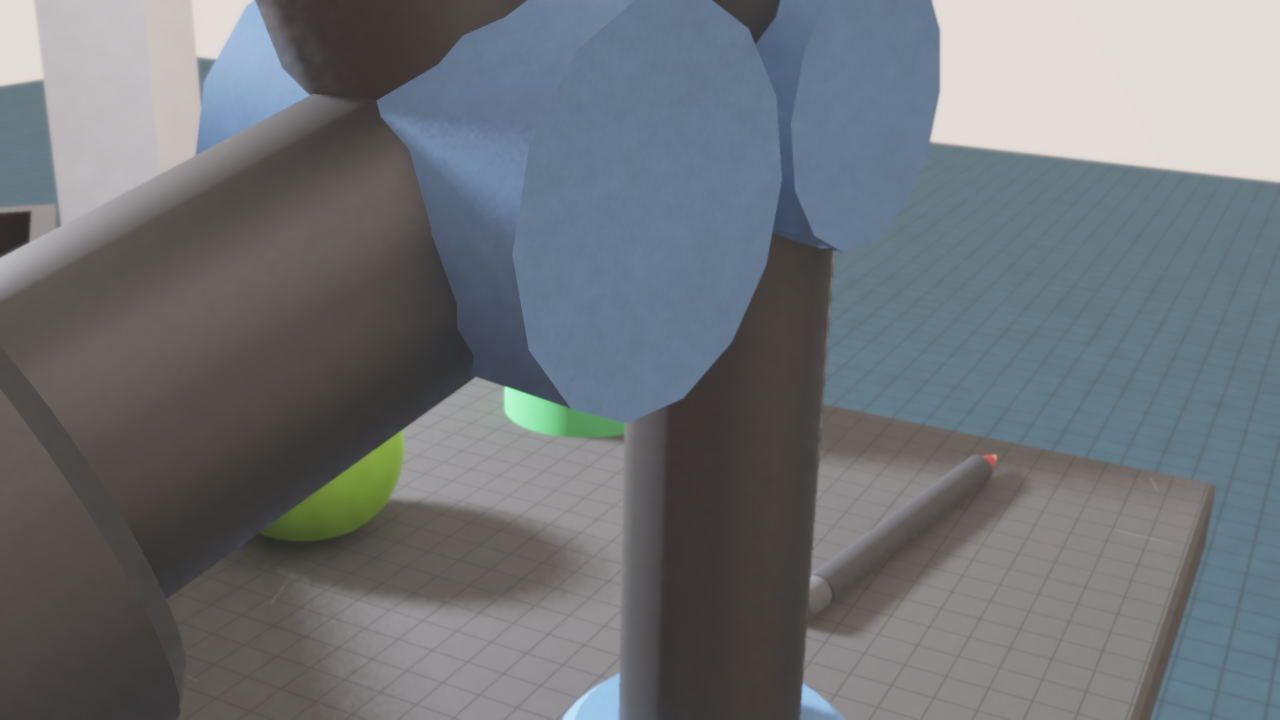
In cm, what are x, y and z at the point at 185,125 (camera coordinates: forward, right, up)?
(288.9, -93.3, 48.1)

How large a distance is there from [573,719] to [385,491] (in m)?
0.163

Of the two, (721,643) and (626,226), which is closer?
(626,226)

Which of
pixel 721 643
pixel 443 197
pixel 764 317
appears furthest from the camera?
pixel 721 643

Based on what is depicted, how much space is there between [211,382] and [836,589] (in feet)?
1.045

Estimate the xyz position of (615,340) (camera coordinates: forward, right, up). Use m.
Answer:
(0.169, -0.003, 0.002)

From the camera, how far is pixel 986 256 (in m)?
3.541

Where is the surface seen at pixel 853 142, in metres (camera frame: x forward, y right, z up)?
(0.248, 0.038, 0.038)

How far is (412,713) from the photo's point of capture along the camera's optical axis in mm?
380

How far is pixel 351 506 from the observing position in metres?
0.451

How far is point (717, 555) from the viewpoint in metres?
0.278

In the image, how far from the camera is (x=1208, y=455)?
2395mm

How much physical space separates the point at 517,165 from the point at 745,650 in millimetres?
162

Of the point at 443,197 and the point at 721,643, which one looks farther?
the point at 721,643

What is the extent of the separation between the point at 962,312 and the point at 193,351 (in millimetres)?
3062

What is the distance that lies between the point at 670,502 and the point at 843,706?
138mm

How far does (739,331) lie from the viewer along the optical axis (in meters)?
0.262

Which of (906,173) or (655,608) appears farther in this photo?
(655,608)

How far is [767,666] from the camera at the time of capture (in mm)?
290

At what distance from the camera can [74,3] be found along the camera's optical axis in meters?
2.822

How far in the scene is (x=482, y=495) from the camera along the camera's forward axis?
507 millimetres

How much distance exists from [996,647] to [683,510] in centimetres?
18.0

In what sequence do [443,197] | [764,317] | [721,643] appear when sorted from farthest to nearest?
[721,643]
[764,317]
[443,197]
